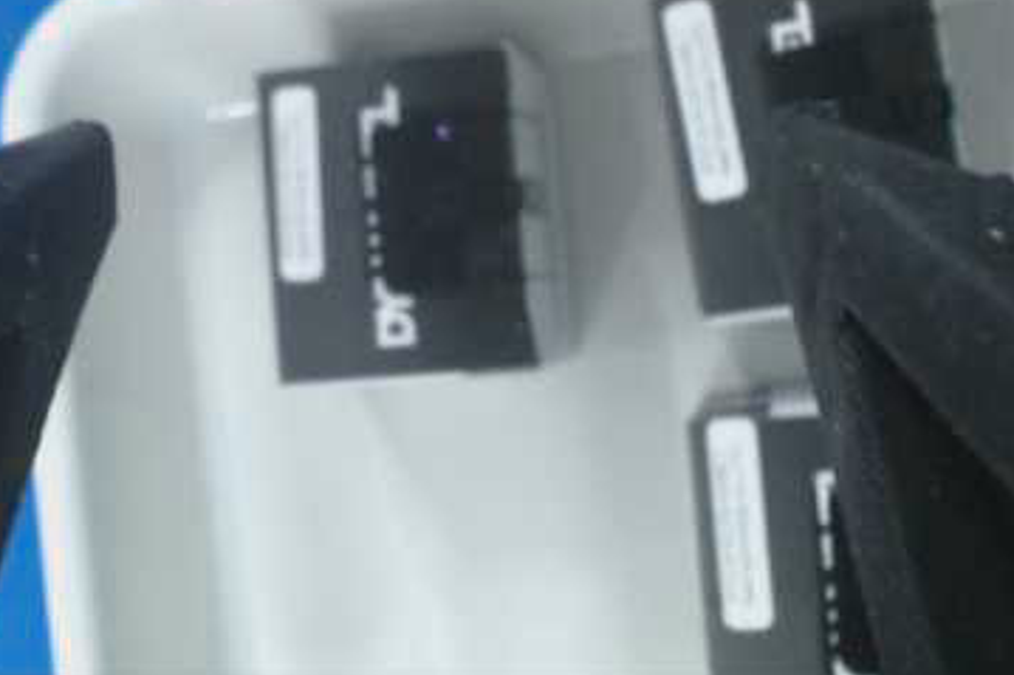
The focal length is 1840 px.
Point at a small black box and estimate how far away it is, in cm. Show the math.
Position in the image: (408, 165)
Endpoints: (401, 61), (423, 371)
Size in pixels = √((423 − 401)² + (371 − 61)²) = 311 px
True size ≈ 5.3 cm
Depth = focal length × true size ÷ size in pixels = 1840 × 5.3 ÷ 311 = 31.4 cm
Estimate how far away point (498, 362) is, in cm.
31.1
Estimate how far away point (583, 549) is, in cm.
36.2
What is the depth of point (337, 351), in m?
0.32
